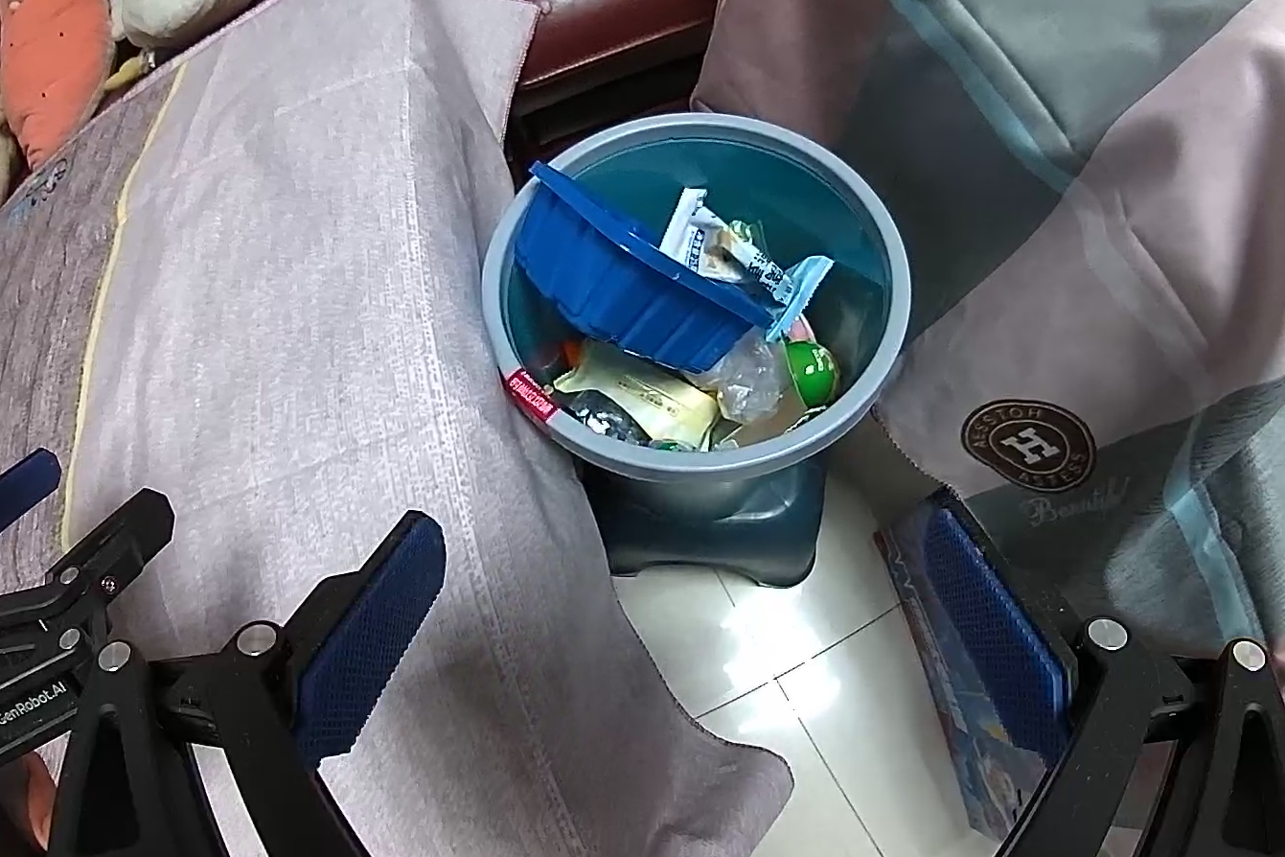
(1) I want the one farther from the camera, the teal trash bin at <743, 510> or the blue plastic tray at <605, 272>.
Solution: the teal trash bin
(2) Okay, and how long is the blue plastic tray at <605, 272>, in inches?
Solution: 5.4 in
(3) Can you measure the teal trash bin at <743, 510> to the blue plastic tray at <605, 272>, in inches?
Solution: 11.8 in
